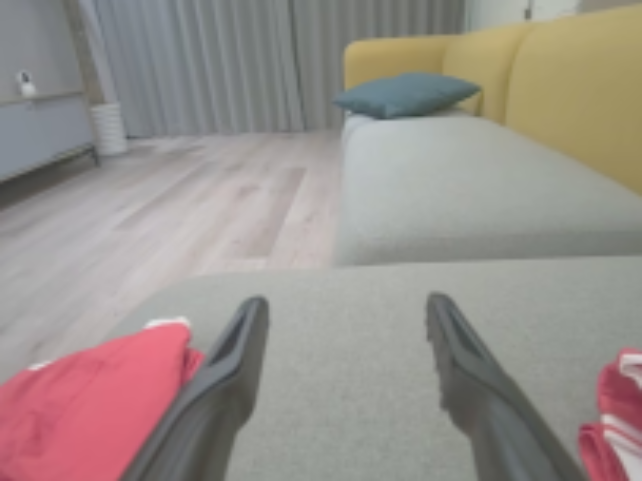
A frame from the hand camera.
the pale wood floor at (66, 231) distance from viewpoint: 6 feet
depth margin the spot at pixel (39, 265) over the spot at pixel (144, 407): 4 feet
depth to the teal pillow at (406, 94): 5 feet
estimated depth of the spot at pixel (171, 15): 12 feet
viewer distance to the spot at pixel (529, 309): 1 foot
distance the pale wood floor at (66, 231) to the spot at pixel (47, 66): 6 feet
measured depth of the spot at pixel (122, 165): 9 feet
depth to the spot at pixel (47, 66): 10 feet
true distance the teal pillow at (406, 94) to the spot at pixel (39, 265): 5 feet
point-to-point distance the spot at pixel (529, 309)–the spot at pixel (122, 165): 10 feet
